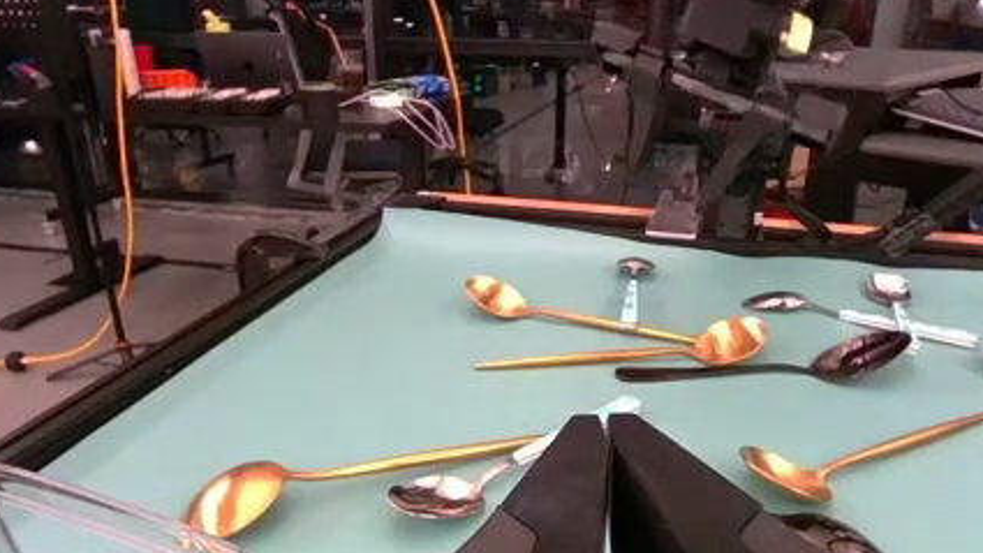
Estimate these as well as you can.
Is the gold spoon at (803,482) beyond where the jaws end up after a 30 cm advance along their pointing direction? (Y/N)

N

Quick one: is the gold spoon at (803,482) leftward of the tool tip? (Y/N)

N

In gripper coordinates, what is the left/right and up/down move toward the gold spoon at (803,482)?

12.6 cm to the right / 15.1 cm down

